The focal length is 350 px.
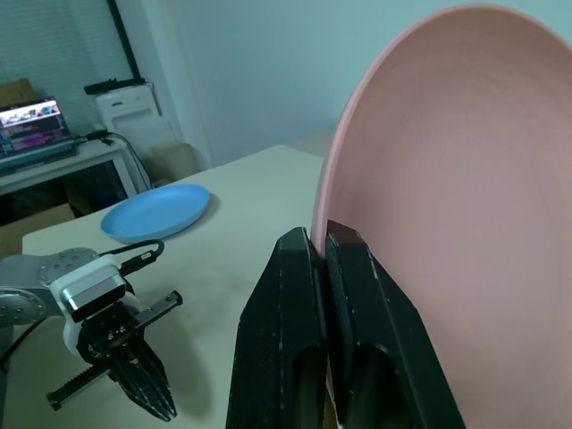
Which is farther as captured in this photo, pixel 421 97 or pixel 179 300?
pixel 179 300

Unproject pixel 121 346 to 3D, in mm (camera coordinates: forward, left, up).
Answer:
(280, 128, -106)

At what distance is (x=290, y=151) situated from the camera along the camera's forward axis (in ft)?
2.838

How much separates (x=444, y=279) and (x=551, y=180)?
81mm

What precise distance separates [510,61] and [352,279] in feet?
0.418

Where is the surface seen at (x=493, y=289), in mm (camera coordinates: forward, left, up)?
(137, -83, -29)

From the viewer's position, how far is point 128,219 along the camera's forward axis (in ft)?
2.248

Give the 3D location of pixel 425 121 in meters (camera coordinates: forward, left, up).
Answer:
(0.128, -0.053, 0.034)

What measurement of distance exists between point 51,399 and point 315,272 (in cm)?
30.5

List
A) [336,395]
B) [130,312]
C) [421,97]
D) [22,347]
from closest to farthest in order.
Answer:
[336,395], [421,97], [130,312], [22,347]

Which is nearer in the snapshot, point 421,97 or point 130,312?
point 421,97

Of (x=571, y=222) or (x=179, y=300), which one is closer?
(x=571, y=222)

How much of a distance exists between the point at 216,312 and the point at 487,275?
31.9 centimetres

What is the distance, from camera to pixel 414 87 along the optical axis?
0.119 metres

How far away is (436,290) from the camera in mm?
125

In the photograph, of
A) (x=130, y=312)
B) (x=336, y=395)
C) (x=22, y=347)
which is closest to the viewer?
(x=336, y=395)

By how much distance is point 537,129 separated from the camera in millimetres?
155

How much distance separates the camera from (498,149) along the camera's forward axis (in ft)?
0.484

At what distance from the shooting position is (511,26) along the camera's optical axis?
125mm

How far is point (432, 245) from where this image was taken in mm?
126

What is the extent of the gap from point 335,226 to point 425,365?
3.6 cm

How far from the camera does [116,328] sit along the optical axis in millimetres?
285

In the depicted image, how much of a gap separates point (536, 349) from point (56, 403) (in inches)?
12.67
